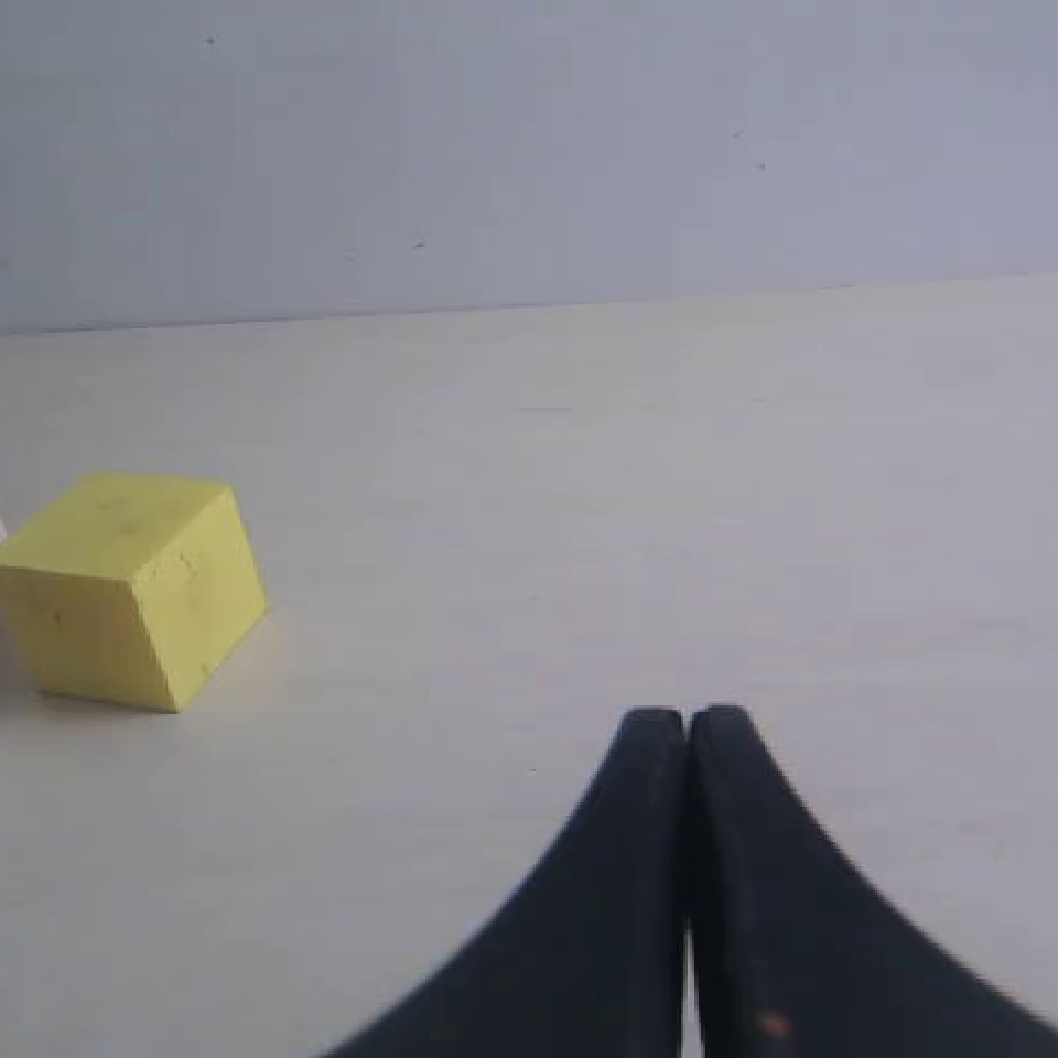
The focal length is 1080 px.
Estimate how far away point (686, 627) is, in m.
0.420
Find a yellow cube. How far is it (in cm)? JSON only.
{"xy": [126, 587], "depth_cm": 36.0}
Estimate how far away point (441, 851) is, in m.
0.334
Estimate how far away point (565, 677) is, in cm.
39.7
